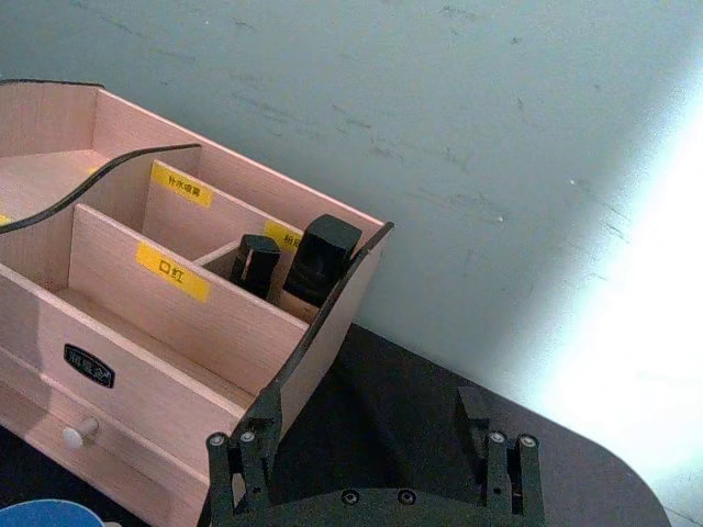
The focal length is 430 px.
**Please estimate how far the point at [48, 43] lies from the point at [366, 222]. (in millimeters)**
402

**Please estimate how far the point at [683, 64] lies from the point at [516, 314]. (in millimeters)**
232

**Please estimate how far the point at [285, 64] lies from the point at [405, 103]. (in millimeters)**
115

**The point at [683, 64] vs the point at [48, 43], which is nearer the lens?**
point at [683, 64]

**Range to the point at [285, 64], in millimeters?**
384

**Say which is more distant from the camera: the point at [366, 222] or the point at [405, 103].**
point at [405, 103]

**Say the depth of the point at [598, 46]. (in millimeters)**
315

